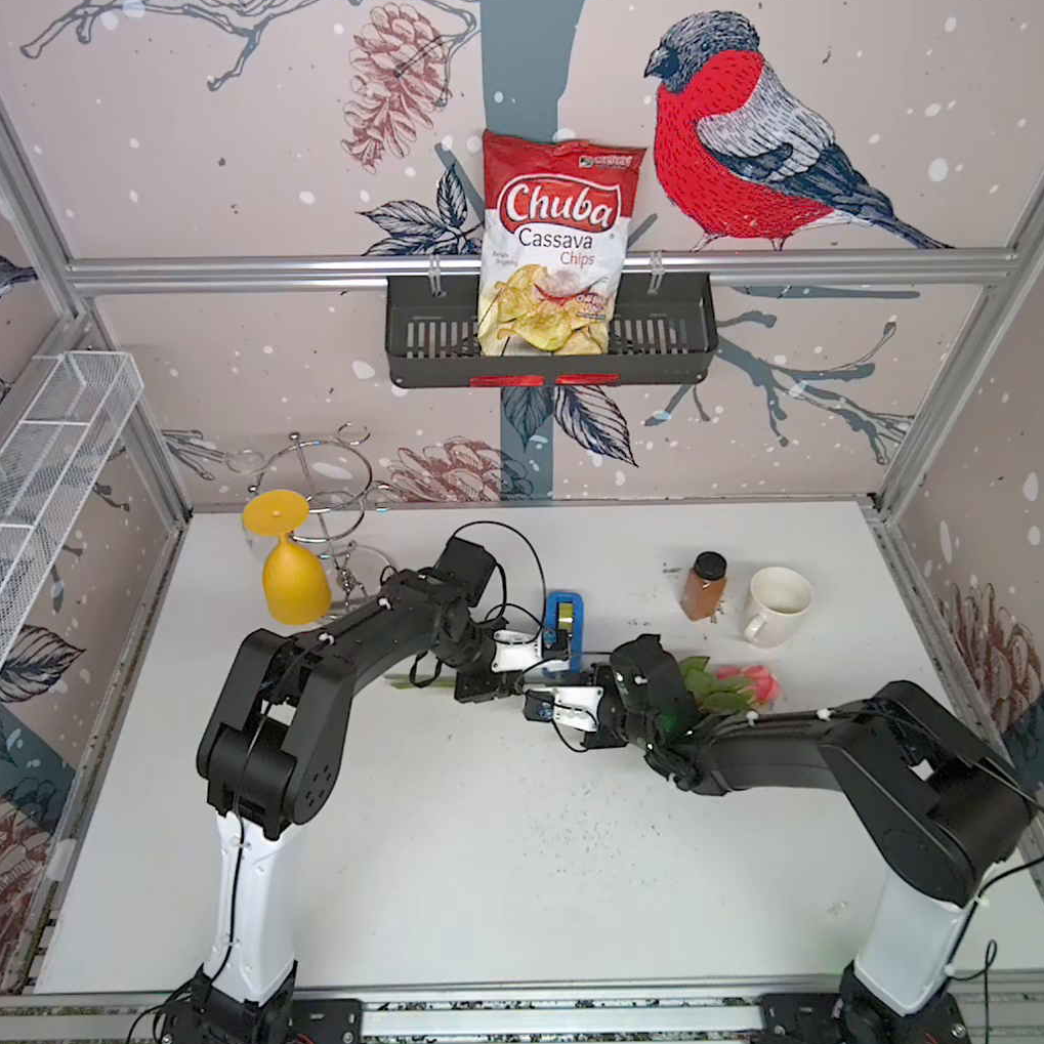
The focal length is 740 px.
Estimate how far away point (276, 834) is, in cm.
56.4
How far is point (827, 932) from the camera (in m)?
0.82
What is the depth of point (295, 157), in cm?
87.3
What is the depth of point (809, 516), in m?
1.23
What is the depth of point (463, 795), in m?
0.92
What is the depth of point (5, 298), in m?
0.87
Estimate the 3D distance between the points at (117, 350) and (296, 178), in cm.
36.8
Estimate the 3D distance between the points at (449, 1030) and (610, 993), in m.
0.17
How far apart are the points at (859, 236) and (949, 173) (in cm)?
10.9
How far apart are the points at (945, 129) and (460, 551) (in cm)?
72.8
